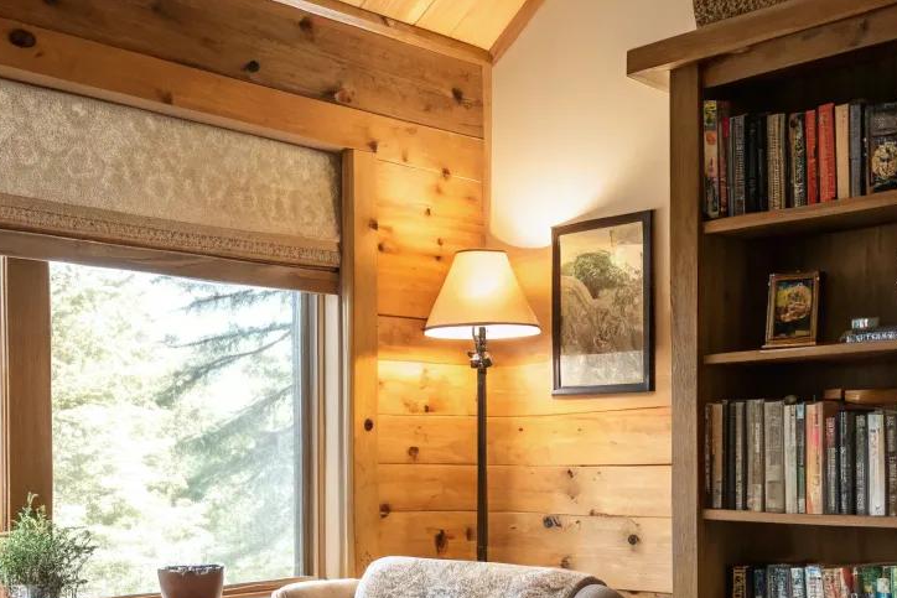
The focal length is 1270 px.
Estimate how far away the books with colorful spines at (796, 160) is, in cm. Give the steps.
Endpoints: (797, 112), (798, 208)
Actual span ~ 20.0 cm
Apparent span = sqrt((798 - 797)**2 + (208 - 112)**2) = 96 px
Distance = focal length * actual span / apparent span = 1270 * 20.0 / 96 = 264.6 cm
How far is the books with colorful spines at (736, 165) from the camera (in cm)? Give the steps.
Endpoints: (736, 114), (736, 215)
Actual span ~ 21.5 cm
Apparent span = 215 - 114 = 101 px
Distance = focal length * actual span / apparent span = 1270 * 21.5 / 101 = 270.3 cm
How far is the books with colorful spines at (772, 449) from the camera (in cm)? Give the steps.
Endpoints: (772, 400), (774, 512)
Actual span ~ 23.8 cm
Apparent span = sqrt((774 - 772)**2 + (512 - 400)**2) = 112 px
Distance = focal length * actual span / apparent span = 1270 * 23.8 / 112 = 269.9 cm
